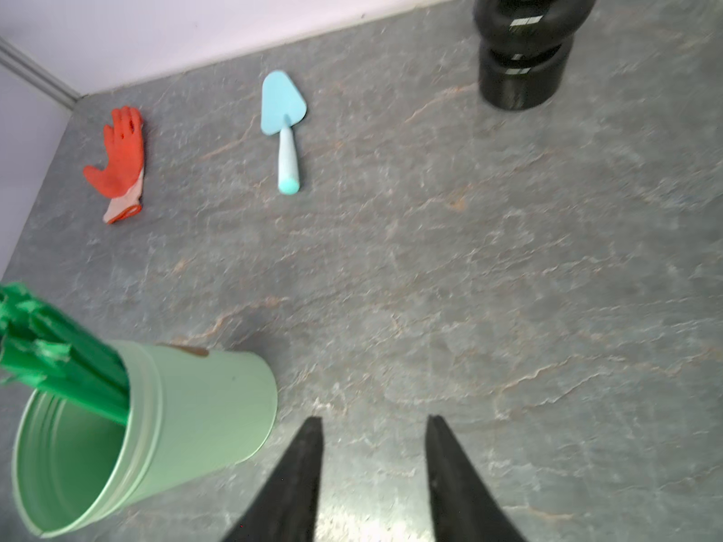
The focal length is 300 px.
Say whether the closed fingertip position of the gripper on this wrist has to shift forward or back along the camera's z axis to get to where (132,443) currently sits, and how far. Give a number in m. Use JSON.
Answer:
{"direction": "forward", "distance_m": 0.097}

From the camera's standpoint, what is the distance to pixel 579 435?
0.24 meters

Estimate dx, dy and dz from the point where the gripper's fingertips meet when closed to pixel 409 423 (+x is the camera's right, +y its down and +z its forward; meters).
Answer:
(0.041, 0.083, 0.188)

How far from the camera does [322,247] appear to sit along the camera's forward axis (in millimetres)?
369

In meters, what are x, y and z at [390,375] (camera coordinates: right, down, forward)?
(0.029, 0.096, 0.302)

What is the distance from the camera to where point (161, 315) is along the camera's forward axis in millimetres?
419

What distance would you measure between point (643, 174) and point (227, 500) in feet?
1.67

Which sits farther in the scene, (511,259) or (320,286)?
(320,286)

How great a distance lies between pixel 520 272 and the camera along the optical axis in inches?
11.44

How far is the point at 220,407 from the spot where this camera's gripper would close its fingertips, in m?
0.21

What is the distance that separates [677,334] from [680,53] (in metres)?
0.28

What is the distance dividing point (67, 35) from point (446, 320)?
81.2 centimetres

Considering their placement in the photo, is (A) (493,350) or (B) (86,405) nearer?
(B) (86,405)

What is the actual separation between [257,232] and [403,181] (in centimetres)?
20.0

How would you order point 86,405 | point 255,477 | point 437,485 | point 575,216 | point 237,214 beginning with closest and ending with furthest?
1. point 437,485
2. point 86,405
3. point 575,216
4. point 255,477
5. point 237,214

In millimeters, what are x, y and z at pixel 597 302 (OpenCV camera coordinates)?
(210, 26, 264)

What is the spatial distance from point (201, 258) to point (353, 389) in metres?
0.27

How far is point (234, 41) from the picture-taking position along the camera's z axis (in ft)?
1.76

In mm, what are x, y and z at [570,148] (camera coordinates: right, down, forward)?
(219, -120, 307)

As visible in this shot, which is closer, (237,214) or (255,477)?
(255,477)

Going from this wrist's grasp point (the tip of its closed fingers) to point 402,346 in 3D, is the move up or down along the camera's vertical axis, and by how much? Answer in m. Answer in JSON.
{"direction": "down", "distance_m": 0.022}

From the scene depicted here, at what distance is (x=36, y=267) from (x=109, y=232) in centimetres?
16.1

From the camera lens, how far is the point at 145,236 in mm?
474

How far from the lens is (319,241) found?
372 millimetres

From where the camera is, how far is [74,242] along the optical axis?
0.53 metres

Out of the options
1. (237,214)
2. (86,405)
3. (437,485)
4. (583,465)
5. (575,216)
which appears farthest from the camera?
(237,214)

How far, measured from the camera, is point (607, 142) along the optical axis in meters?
0.30
